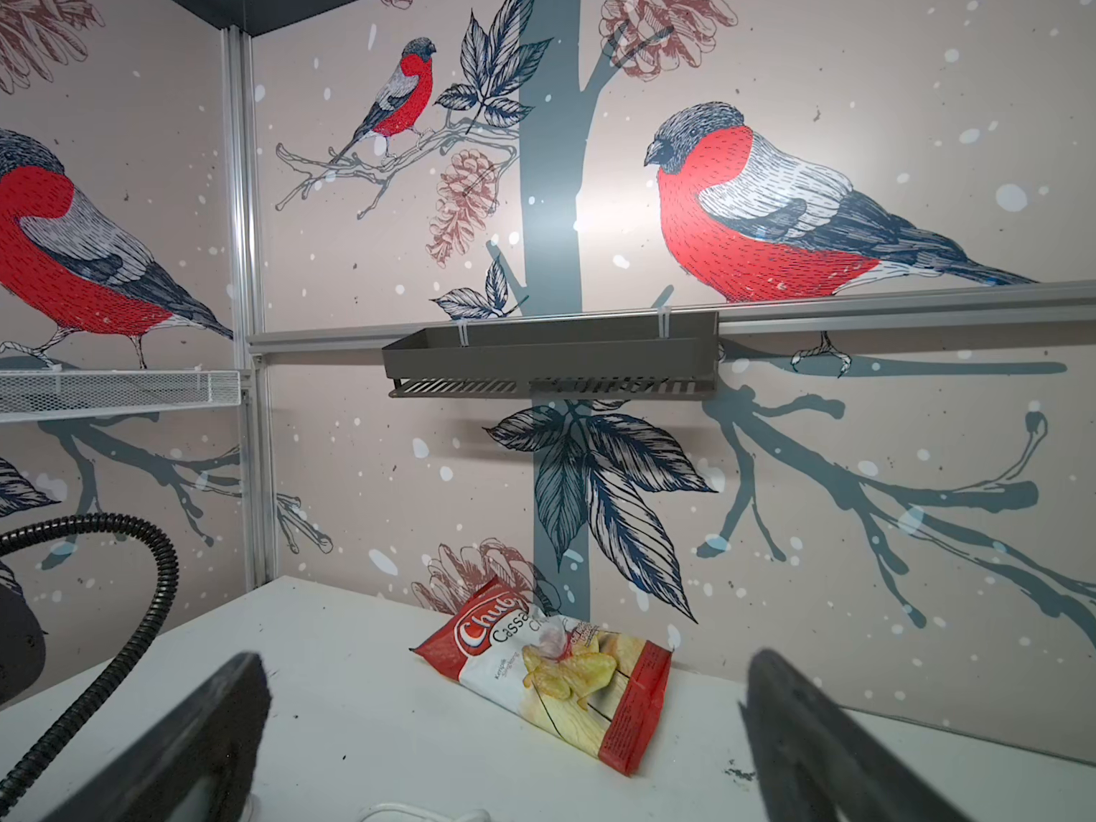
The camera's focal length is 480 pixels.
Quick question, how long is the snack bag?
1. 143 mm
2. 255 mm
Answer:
2
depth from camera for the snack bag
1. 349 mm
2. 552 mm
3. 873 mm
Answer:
2
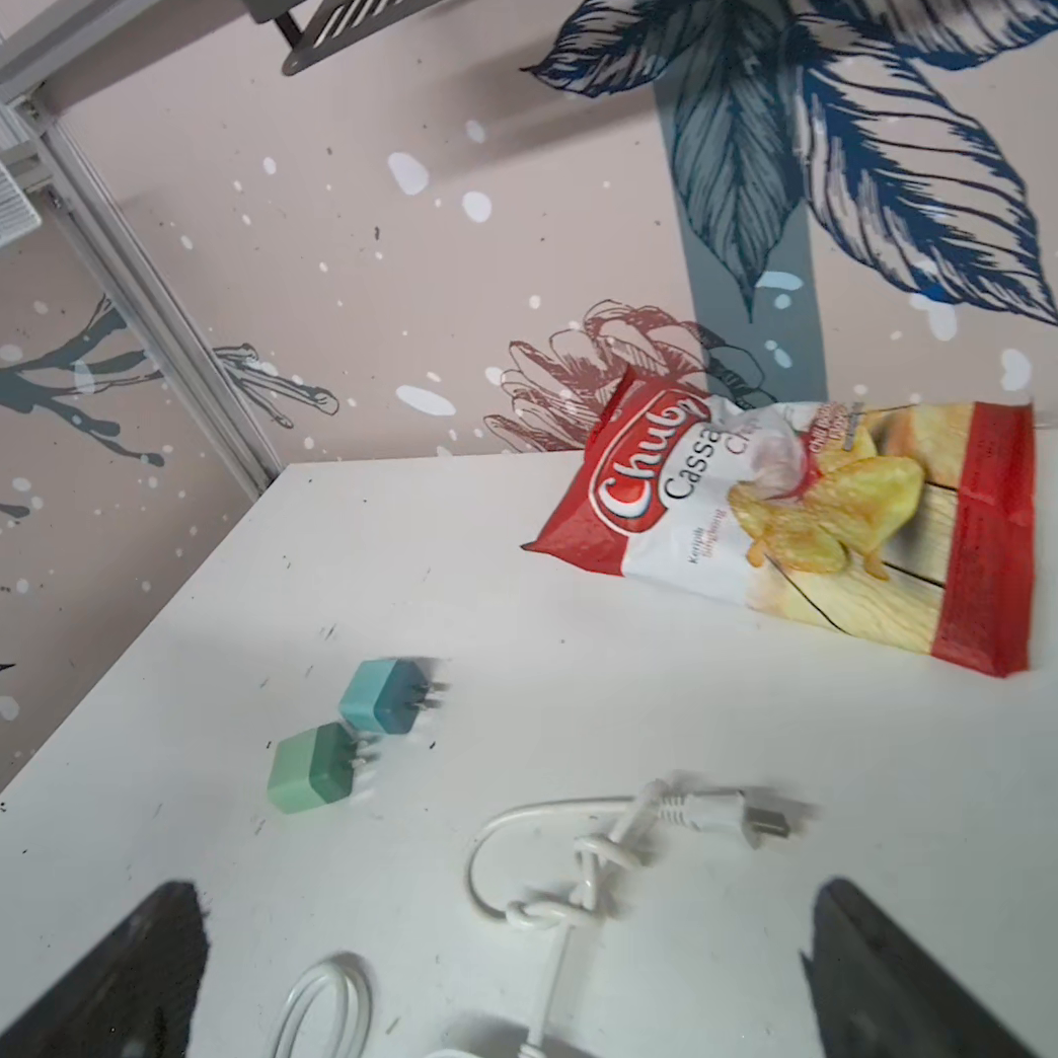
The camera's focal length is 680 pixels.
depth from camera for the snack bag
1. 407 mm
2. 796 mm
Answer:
1
